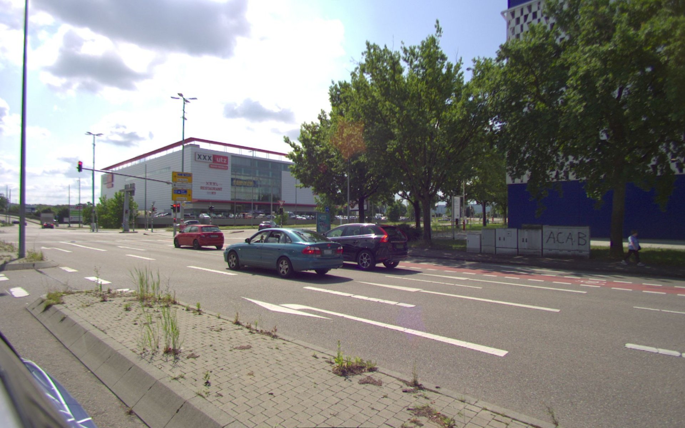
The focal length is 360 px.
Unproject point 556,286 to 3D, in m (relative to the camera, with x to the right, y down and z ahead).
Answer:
(6.10, 2.01, 9.91)

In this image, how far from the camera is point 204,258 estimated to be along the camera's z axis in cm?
1659

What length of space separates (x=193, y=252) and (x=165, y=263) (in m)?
6.24

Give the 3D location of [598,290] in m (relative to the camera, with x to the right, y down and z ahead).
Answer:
(6.86, 1.98, 9.35)

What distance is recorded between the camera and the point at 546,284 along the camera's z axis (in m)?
10.4

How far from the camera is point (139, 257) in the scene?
15842mm

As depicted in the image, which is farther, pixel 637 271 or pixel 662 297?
pixel 637 271

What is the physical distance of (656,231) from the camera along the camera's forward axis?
87.6ft

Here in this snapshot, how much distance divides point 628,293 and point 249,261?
10.4 m

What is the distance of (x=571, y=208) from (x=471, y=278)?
2488cm

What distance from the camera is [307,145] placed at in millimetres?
32846

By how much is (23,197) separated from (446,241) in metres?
25.8

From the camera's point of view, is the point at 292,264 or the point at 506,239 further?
the point at 506,239

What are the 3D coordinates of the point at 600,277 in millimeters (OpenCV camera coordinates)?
(9294, 2227, 12551)

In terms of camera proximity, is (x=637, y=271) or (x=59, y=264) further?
(x=637, y=271)

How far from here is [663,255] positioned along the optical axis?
17691 millimetres

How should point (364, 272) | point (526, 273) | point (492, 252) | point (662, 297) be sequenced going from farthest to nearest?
point (492, 252), point (526, 273), point (364, 272), point (662, 297)

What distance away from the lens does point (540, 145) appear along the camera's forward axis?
1993 centimetres

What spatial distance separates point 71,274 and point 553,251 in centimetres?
2041

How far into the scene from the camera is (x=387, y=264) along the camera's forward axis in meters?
12.0

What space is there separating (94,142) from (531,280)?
61.3 meters

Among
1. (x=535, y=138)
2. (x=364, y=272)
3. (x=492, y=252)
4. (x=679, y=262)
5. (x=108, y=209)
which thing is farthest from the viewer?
(x=108, y=209)

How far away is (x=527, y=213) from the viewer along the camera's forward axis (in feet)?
107
